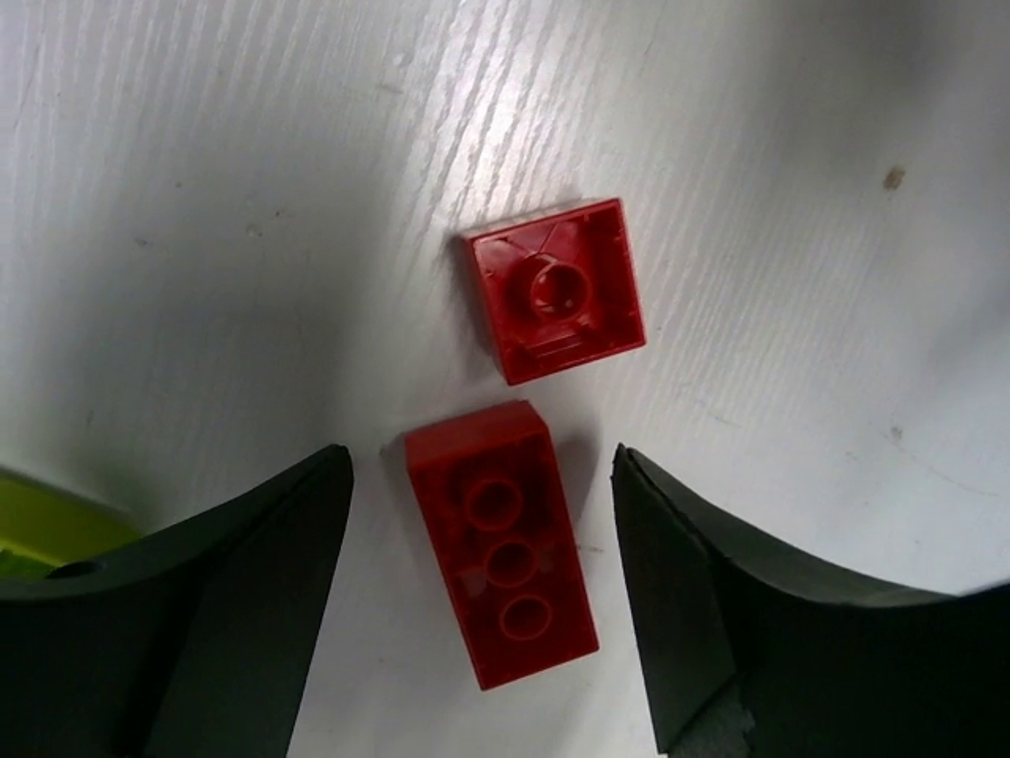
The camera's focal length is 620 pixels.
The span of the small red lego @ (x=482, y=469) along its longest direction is seven centimetres.
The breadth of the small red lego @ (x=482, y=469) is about three centimetres.
